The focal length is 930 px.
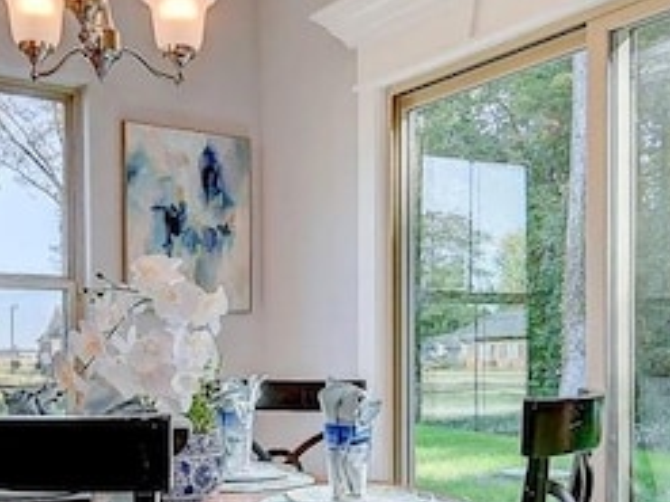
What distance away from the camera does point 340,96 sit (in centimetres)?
363

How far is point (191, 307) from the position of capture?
150 cm

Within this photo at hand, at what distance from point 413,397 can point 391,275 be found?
1.47 ft

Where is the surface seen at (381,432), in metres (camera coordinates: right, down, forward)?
(0.16, 0.67, 3.38)

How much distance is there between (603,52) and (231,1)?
1.82 m

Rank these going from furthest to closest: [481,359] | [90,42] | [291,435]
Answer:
[291,435]
[481,359]
[90,42]

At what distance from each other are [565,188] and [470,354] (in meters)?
0.64

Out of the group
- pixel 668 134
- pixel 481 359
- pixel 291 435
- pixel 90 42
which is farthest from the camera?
pixel 291 435

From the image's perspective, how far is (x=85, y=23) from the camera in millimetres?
2140

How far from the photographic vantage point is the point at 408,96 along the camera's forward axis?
3.44 meters

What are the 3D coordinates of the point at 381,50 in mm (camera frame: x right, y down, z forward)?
(152, -692, 3398)

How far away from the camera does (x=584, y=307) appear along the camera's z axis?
274cm

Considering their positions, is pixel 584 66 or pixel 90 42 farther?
pixel 584 66

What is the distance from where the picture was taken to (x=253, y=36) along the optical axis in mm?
4079

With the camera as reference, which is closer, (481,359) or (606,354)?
(606,354)

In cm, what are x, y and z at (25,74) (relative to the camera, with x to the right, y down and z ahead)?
(-114, -64, 343)

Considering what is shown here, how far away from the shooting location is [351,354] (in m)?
3.48

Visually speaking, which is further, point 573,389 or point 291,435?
point 291,435

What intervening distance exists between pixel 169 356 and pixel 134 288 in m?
0.16

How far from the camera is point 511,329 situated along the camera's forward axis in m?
3.00

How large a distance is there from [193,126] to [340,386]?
2.27 metres

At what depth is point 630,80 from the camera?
270 centimetres

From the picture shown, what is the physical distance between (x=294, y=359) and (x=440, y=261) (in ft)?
2.72
